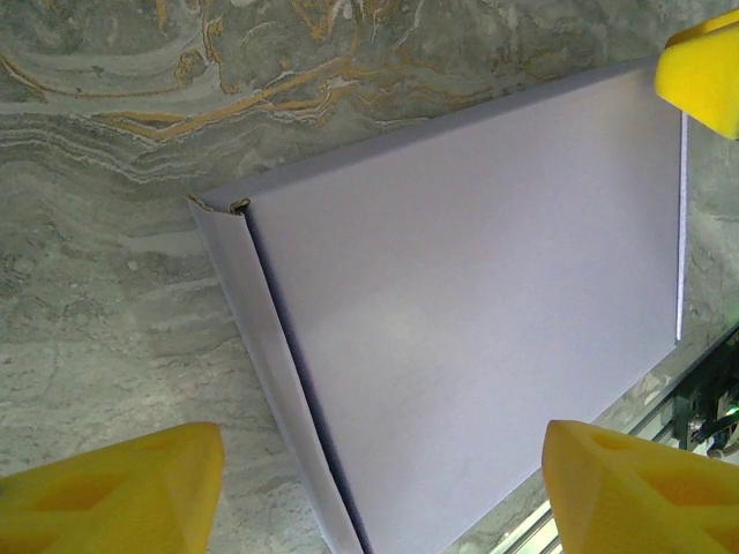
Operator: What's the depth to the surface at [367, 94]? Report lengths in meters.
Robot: It's 0.153 meters away.
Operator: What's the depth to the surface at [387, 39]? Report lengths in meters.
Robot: It's 0.153 meters away.
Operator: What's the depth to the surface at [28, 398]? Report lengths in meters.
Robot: It's 0.119 meters away.
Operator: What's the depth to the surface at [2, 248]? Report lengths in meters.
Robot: It's 0.109 meters away.
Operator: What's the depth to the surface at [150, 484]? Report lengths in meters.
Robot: It's 0.067 meters away.
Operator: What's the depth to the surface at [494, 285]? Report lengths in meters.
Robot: It's 0.153 meters away.
